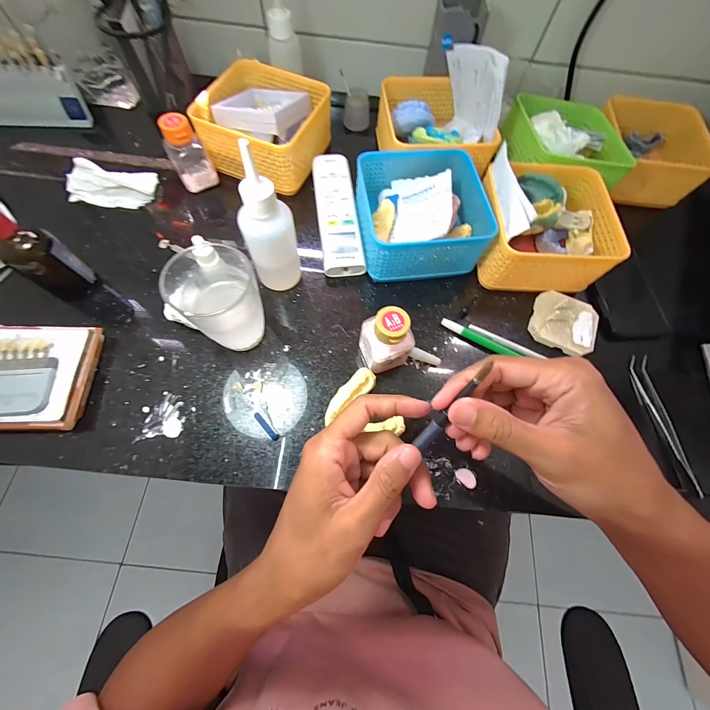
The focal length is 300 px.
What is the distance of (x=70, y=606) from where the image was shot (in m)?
1.06

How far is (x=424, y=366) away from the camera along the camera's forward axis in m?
0.32

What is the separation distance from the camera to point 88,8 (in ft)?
1.23

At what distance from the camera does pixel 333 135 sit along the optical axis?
47.2 centimetres

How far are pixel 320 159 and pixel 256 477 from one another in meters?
0.38

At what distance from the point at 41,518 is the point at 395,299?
140.5 centimetres

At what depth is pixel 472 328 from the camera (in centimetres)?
32.6

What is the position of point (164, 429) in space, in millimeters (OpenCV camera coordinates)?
(-175, 68, 279)

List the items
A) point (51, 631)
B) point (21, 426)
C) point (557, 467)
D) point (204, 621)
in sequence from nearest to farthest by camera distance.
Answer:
point (557, 467), point (204, 621), point (21, 426), point (51, 631)

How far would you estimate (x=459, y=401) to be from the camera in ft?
0.57

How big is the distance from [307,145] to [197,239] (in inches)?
7.95

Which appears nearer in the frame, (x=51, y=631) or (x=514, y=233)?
(x=514, y=233)

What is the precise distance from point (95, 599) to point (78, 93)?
1565mm

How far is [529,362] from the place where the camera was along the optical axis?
0.566ft

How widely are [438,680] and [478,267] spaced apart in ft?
1.35

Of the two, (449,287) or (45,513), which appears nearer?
(449,287)

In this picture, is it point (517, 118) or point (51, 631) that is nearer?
point (517, 118)

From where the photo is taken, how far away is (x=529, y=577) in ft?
2.98

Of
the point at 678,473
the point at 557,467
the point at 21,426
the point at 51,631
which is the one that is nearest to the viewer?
the point at 557,467

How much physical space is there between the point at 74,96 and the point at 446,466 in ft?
2.09

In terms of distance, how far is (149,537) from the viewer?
90.3cm

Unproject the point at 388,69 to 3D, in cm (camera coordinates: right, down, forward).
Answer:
(5.6, -46.8, 49.6)

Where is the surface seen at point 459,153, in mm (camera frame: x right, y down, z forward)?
(119, -230, 346)
